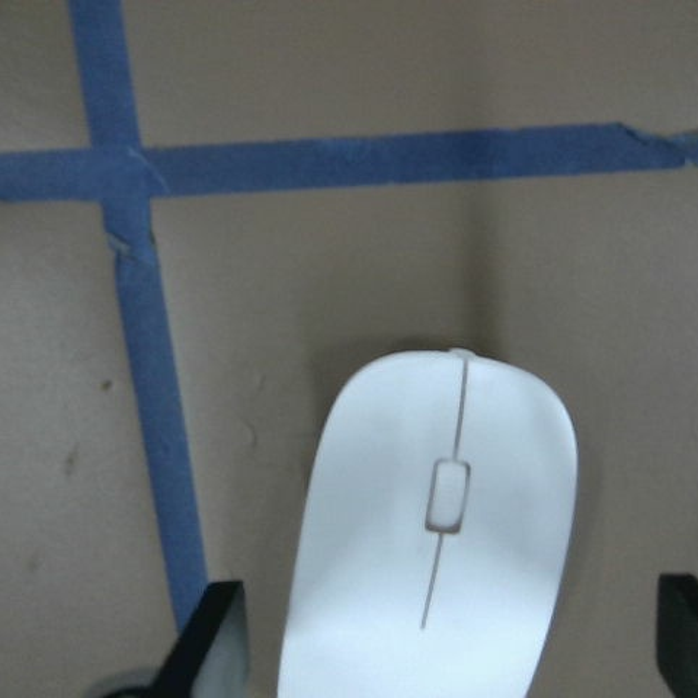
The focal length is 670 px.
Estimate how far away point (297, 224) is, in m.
0.14
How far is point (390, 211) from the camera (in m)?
0.14
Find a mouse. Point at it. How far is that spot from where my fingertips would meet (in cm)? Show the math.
Where the fingertips would meet: at (448, 597), depth ≈ 16.0 cm
Mouse: at (431, 538), depth ≈ 14.5 cm
Forward = object depth - fingertip depth = 14.5 - 16.0 = -1.5 cm
Right of the fingertips ≈ -0.5 cm
Down from the fingertips ≈ -1.8 cm
Total distance = √(forward² + right² + down²) = √((-1.5)² + (-0.5)² + (-1.8)²) = 2.4 cm
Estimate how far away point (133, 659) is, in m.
0.17
